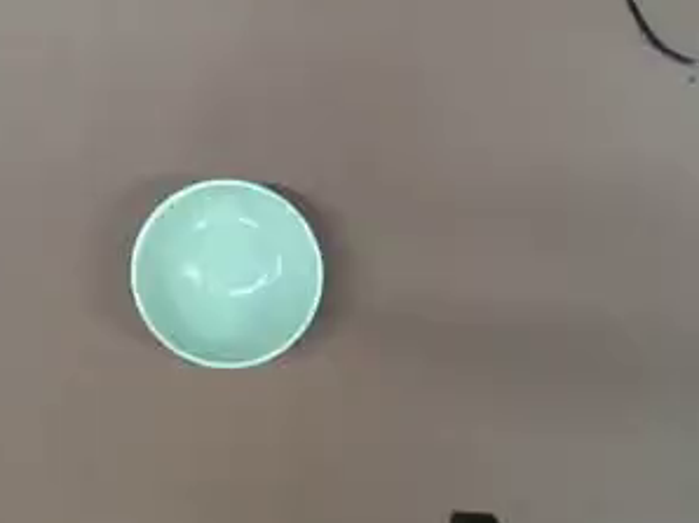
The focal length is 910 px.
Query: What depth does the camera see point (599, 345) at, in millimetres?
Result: 646 millimetres
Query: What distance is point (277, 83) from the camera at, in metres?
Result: 0.601 metres
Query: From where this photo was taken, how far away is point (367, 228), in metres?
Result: 0.622 metres
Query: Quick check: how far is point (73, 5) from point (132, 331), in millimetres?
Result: 226 millimetres
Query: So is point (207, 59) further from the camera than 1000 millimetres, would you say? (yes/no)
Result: no
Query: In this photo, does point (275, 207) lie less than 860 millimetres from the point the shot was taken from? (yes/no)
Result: yes
